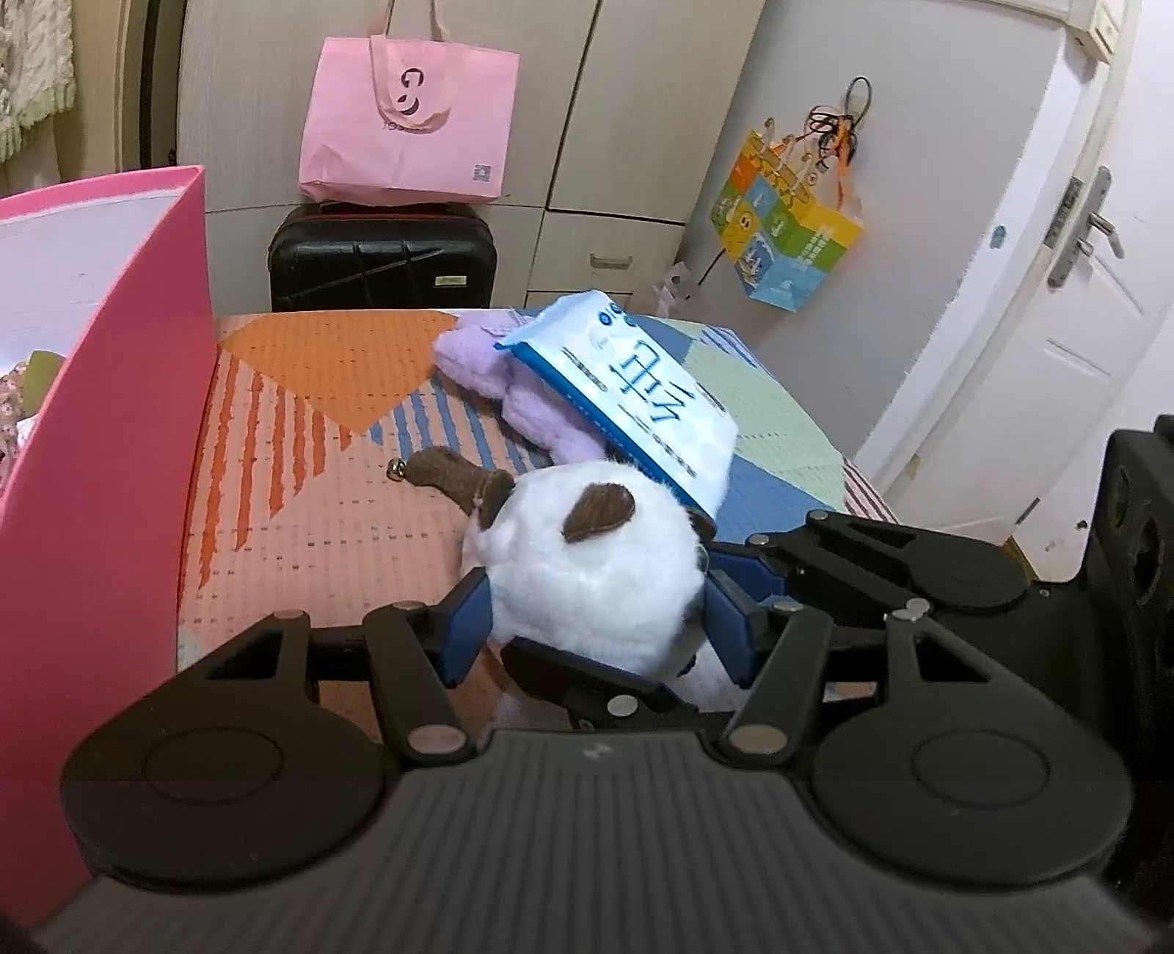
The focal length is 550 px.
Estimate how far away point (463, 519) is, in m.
0.22
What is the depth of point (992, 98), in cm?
46.9
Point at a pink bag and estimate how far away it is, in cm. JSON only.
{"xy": [409, 120], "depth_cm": 66.8}
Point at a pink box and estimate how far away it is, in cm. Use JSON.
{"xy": [144, 263], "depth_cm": 12.4}
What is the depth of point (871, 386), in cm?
75.6
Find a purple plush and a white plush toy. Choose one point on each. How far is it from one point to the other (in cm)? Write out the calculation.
Purple plush: pixel (536, 412), depth: about 24.8 cm
White plush toy: pixel (593, 558), depth: about 14.1 cm
Difference in the image plane: about 5.3 cm
Depth difference = 24.8 - 14.1 = 10.7 cm
Total distance = sqrt(difference in the image plane^2 + depth difference^2) = sqrt(5.3^2 + 10.7^2) = 11.9 cm
